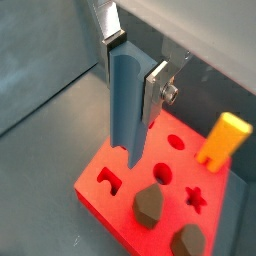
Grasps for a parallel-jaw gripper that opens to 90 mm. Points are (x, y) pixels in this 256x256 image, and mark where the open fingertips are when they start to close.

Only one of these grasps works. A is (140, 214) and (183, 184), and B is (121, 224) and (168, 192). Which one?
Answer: B

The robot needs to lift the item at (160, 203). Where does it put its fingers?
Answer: [[129, 193], [163, 227]]

